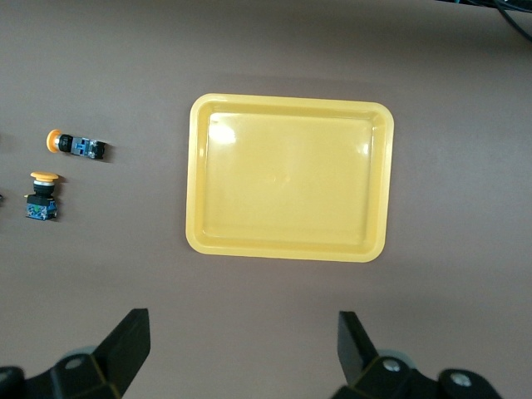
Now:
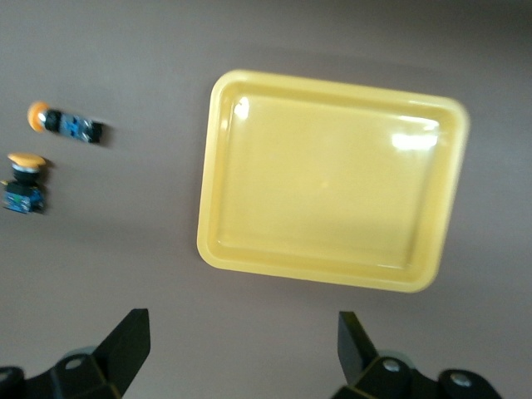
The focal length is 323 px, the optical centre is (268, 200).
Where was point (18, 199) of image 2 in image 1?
[37, 208]
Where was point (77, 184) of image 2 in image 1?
[85, 193]
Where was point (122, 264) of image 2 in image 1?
[125, 259]
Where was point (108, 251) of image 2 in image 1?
[113, 248]
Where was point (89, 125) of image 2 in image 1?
[94, 144]
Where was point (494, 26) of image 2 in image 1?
[406, 48]
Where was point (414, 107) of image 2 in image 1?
[351, 112]
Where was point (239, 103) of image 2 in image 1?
[214, 119]
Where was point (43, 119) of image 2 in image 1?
[57, 142]
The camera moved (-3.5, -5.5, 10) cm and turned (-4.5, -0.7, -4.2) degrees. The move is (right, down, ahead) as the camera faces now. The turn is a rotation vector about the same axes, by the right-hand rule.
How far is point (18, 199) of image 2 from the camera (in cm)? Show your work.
Match in image 1: (37, 208)
Lens distortion: small
Corrected for the turn = (37, 208) rotated by (4.5, 0.7, 4.2) degrees = (43, 166)
Shift in y = 166 - 199 = -33 px
Pixels from centre = 166 - 200 = -34 px
Depth = (focal length · move down - pixels from centre · move ahead) / shift = (323 · (-5.5) - (-34) · 10) / (-33) = (-1776.5 - (-340)) / (-33) = -1436.5 / (-33) = 43.5 cm
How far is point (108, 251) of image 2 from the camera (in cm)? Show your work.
Match in image 1: (113, 248)
Lens distortion: small
Corrected for the turn = (113, 248) rotated by (4.5, 0.7, 4.2) degrees = (117, 211)
Shift in y = 211 - 251 = -40 px
Pixels from centre = 211 - 200 = 11 px
Depth = (focal length · move down - pixels from centre · move ahead) / shift = (323 · (-5.5) - 11 · 10) / (-40) = (-1776.5 - 110) / (-40) = -1886.5 / (-40) = 47.2 cm
